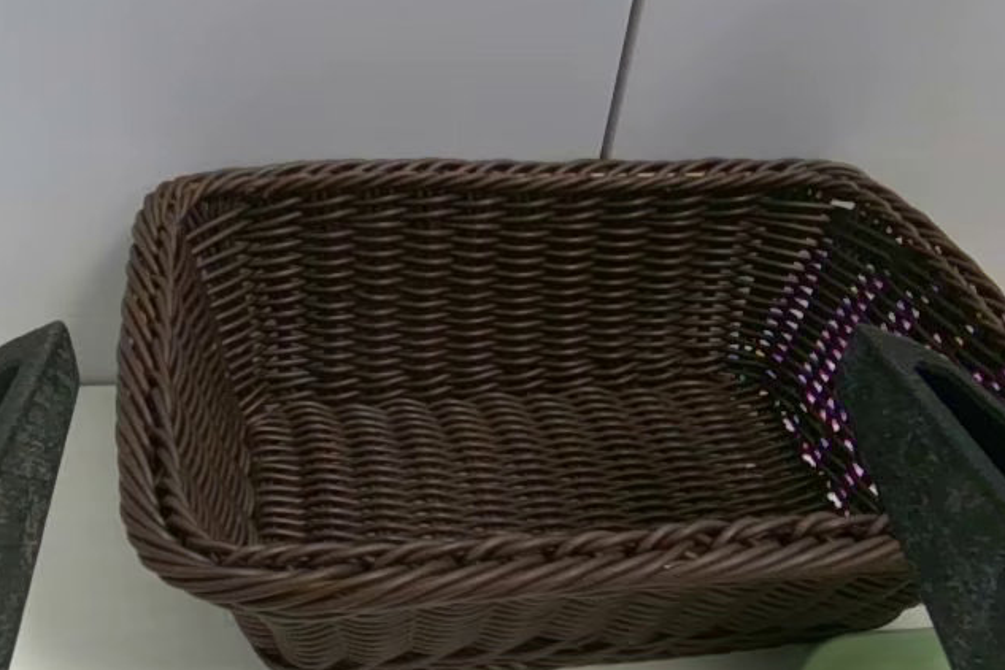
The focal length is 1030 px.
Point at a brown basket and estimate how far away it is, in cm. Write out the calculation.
Location: (491, 464)
Edges: (613, 160), (640, 658)
Apparent size = √((640 - 613)² + (658 - 160)²) = 499 px
Real size ≈ 19.2 cm
Depth = focal length × real size / apparent size = 1030 × 19.2 / 499 = 39.6 cm
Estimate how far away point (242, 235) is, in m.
0.40
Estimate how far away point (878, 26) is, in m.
0.39
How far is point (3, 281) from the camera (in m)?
0.42
